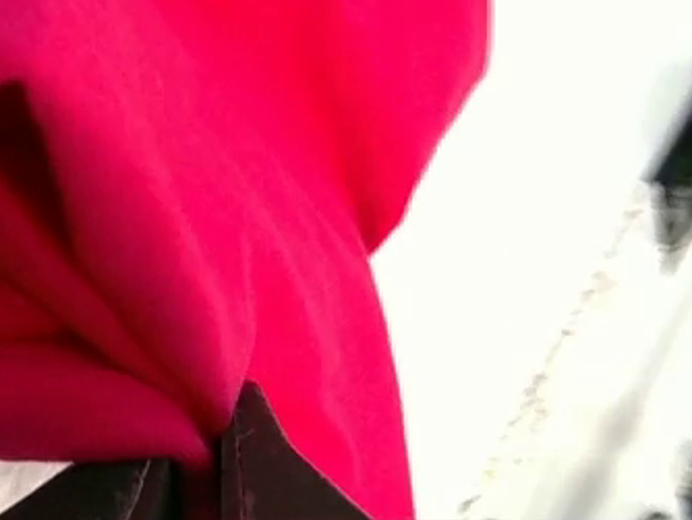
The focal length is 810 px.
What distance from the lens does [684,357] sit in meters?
0.746

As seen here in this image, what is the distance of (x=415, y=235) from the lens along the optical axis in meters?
0.346

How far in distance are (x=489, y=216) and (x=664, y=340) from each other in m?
0.350

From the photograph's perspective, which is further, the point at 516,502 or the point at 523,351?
the point at 516,502

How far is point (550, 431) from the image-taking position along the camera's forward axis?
1.785 ft

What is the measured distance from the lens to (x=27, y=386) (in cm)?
10.7

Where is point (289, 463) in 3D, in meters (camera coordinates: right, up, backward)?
(-0.007, -0.025, -0.098)

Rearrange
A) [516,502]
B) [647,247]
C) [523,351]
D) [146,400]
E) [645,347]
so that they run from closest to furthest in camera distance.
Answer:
[146,400], [523,351], [516,502], [647,247], [645,347]

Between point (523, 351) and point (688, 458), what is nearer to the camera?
point (523, 351)

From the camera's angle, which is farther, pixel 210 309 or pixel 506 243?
pixel 506 243

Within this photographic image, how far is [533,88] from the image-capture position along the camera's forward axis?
15.30 inches

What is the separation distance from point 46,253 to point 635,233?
49.5cm

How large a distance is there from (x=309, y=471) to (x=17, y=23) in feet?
0.225

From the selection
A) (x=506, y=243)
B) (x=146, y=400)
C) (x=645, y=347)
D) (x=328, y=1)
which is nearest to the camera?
(x=146, y=400)

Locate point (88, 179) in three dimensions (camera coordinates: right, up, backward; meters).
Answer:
(-0.035, 0.011, -0.108)

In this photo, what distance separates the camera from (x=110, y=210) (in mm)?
109

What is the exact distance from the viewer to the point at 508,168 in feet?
1.293

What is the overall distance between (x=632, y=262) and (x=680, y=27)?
0.148 metres

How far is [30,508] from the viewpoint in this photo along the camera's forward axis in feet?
0.265

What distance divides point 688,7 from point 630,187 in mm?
108

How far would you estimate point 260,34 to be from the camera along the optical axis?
0.640 ft

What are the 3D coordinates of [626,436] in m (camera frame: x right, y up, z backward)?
(0.226, -0.144, -0.685)

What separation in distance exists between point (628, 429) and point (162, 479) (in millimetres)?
647
